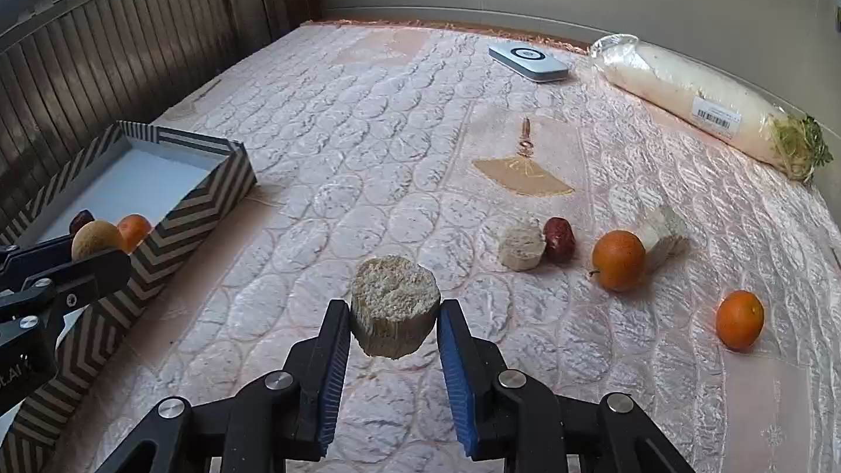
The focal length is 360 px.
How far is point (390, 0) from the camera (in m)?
0.672
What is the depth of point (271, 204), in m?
0.238
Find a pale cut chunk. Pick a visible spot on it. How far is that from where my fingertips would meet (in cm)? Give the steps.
Where the fingertips would meet: pixel (388, 319), depth ≈ 12.9 cm
Pale cut chunk: pixel (395, 297), depth ≈ 11.3 cm
Forward = object depth − fingertip depth = 11.3 − 12.9 = -1.6 cm
Right of the fingertips ≈ 0.2 cm
Down from the fingertips ≈ -1.2 cm
Distance = √(forward² + right² + down²) = √((-1.6)² + 0.2² + (-1.2)²) = 2.0 cm
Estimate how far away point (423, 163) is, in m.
0.256
